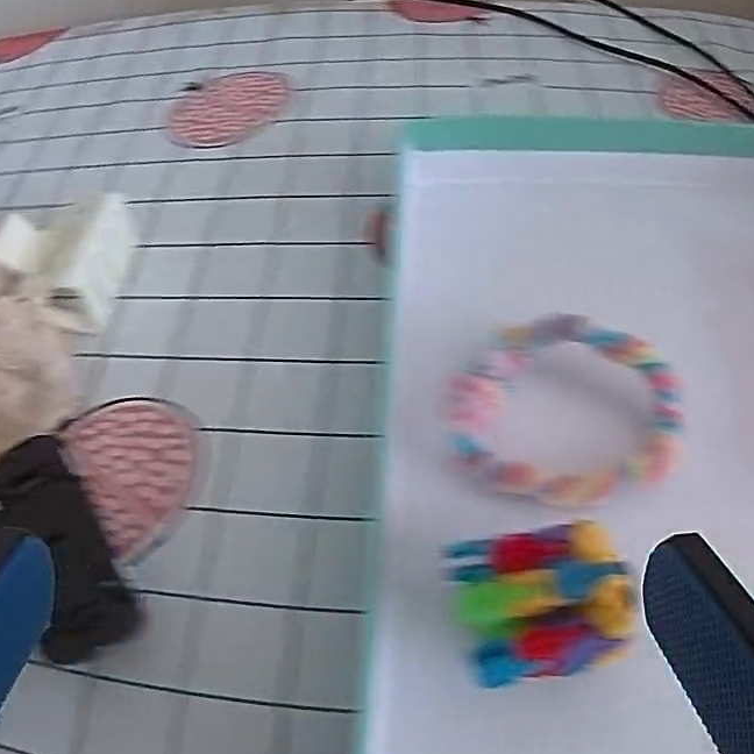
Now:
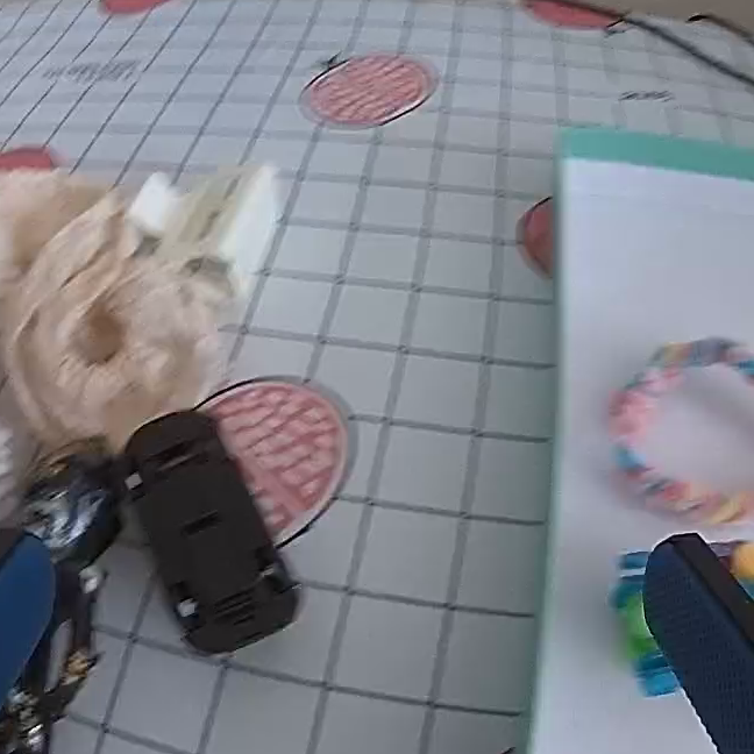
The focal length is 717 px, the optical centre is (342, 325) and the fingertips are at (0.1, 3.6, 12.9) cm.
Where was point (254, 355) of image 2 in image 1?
[113, 378]
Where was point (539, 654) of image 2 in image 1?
[373, 650]
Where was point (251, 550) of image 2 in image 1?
[94, 564]
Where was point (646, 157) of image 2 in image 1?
[494, 141]
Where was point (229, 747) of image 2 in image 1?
out of view
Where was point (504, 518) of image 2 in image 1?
[347, 516]
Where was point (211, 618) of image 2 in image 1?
[61, 631]
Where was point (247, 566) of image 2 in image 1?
[89, 579]
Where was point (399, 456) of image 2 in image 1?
[246, 463]
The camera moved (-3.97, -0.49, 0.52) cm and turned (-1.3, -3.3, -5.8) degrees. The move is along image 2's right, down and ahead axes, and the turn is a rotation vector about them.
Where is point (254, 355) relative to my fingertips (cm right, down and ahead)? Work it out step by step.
Same point in image 1: (113, 378)
Lens distortion: too large to triangulate
Depth ≈ 25.2 cm
Right of the camera = (x − centre x) × depth / focal length = (254 − 342) × 25.2 / 717 = -3.1 cm
Down from the camera = (y − centre y) × depth / focal length = (355 − 325) × 25.2 / 717 = 1.1 cm
Offset = (right, down, depth) − fingertips = (-3.1, 1.1, 25.2) − (0.1, 3.6, 12.9) = (-3.2, -2.5, 12.3) cm
Between the fingers? no
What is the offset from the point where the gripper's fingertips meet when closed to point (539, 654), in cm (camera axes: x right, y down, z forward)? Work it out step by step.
Same point in image 1: (373, 650)
Lens distortion: too large to triangulate
Depth ≈ 15.4 cm
Right of the camera ≈ 4.7 cm
Down from the camera ≈ 7.9 cm
Offset = (right, down, depth) − fingertips = (4.7, 7.9, 15.4) − (0.1, 3.6, 12.9) = (4.6, 4.3, 2.5) cm
Between the fingers? no
